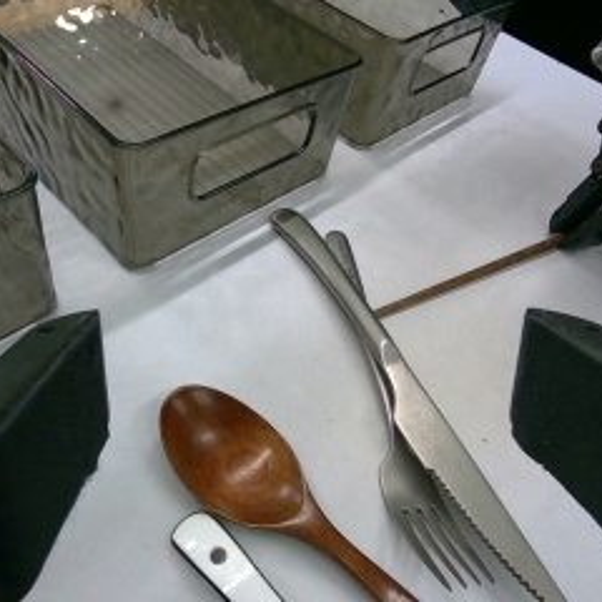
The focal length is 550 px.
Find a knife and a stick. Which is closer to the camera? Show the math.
Knife: pixel (430, 432), depth ~ 22.7 cm
Stick: pixel (533, 252), depth ~ 32.7 cm
Depths: 22.7 < 32.7
Closer: knife
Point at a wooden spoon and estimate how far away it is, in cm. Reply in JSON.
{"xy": [234, 460], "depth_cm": 20.4}
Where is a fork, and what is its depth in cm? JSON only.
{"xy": [417, 507], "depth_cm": 21.6}
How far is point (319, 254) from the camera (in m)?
0.29
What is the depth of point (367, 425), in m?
0.24
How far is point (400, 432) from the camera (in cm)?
22.8
